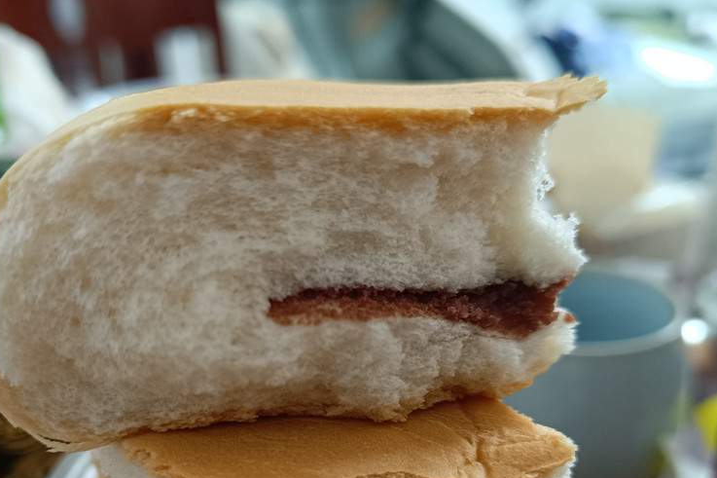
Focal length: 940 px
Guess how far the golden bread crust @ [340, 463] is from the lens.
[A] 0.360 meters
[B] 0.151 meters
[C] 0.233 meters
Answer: B
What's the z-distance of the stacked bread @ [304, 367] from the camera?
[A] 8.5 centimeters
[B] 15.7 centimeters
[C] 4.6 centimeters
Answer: B
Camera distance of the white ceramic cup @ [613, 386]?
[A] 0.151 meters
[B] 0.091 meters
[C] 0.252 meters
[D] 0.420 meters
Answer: C
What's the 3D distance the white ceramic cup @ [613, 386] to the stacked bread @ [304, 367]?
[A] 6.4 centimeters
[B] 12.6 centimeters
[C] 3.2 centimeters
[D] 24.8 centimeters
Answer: B
